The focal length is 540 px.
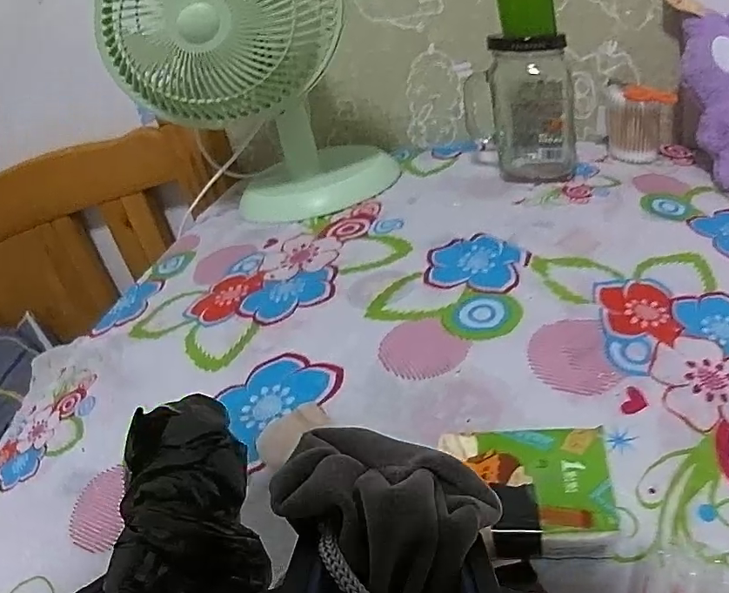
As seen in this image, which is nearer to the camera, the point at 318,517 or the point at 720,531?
the point at 318,517

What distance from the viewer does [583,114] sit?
56.6cm

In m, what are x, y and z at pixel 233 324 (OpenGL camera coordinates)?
(-0.093, -0.018, -0.377)

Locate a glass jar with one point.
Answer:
(528, 104)

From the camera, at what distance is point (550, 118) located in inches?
17.41

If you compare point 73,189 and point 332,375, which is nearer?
point 332,375

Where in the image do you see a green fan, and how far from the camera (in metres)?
(228, 27), 0.379 metres

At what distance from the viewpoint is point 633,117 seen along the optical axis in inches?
18.76

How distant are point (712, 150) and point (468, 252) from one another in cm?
28.7

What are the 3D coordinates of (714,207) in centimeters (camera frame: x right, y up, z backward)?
(30.2, 9.5, -39.8)

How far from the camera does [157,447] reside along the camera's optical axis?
0.448 ft

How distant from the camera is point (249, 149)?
2.258ft

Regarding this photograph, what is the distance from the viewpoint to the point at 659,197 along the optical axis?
0.424 metres

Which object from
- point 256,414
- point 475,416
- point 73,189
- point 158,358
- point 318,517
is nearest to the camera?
point 318,517

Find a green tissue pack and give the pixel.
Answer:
(542, 478)

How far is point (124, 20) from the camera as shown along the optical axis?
0.388 meters

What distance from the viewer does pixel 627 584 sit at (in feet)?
0.527

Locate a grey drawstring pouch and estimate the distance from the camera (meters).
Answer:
[384, 496], 0.100 meters

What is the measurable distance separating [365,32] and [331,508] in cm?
59.1

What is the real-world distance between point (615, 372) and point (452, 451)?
0.110 meters

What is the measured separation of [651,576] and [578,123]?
1.773ft
